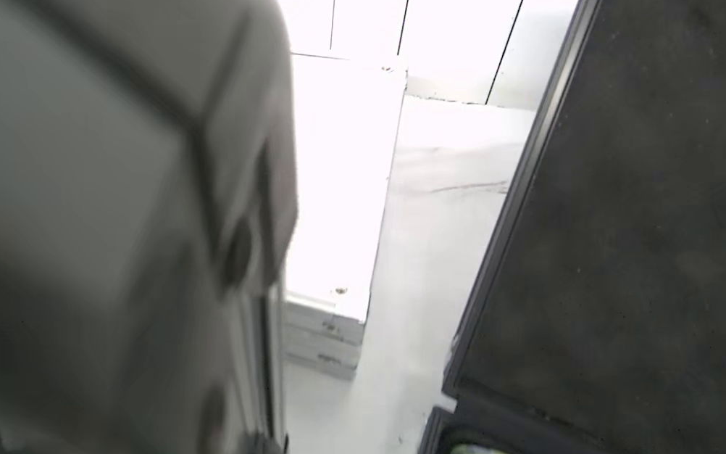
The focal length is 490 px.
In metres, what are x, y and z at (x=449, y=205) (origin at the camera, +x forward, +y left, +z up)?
(0.381, -0.056, 0.015)

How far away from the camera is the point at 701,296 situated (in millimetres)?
235

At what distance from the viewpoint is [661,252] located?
233 millimetres

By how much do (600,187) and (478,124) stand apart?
21.7cm

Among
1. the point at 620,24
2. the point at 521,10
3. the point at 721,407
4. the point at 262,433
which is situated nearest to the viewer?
the point at 262,433

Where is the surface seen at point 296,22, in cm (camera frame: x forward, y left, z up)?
(41.1, 5.8, 16.4)

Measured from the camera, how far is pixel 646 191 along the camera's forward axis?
0.748 feet

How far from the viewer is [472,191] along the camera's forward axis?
1.284ft

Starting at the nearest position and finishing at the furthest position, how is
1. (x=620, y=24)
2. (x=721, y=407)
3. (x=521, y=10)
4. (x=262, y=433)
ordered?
(x=262, y=433), (x=620, y=24), (x=721, y=407), (x=521, y=10)

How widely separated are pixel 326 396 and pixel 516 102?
0.288 m

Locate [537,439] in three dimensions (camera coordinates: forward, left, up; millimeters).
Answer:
(249, -71, -87)

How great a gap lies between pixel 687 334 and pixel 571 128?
0.292 ft

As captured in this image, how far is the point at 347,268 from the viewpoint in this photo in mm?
258

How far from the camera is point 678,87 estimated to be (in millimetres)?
217

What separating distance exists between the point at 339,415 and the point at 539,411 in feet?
0.310

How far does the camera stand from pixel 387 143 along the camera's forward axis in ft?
1.045

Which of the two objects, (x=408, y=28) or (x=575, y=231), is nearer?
(x=575, y=231)

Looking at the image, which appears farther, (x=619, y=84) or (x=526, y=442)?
(x=526, y=442)

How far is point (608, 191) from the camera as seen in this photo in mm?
231

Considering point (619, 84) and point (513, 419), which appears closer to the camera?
point (619, 84)

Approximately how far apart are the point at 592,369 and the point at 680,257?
56 millimetres

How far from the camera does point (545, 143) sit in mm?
233

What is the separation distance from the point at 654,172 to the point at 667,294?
4.7cm
